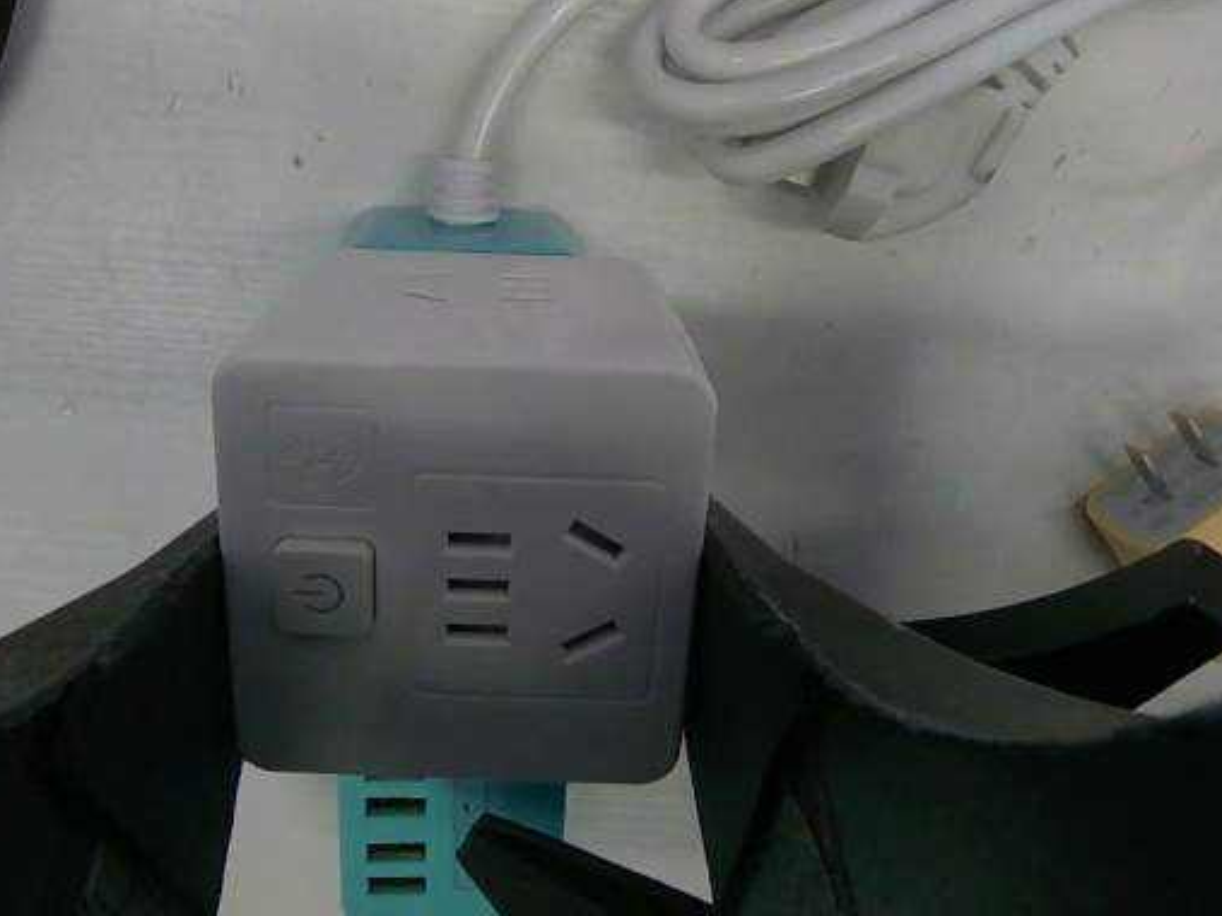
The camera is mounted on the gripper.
<question>If a second camera were placed far out along the first camera's view direction, facing back at it, which object would it see as more distant, the white power block at (466, 444) or the yellow plug at (1203, 483)?</question>
<answer>the white power block</answer>
<question>Supposing the image were spun a quarter turn four times, would the white power block at (466, 444) lie to the right or left of the yellow plug at (1203, 483)?</question>
<answer>left</answer>
<question>If the white power block at (466, 444) were picked up and set down right beside the yellow plug at (1203, 483), would it have moved mostly away from the camera or toward the camera?</question>
<answer>away from the camera</answer>
<question>Suppose the yellow plug at (1203, 483) moved straight down the image without any sideways drift. Would it end up in the right half of the frame?</question>
<answer>yes</answer>
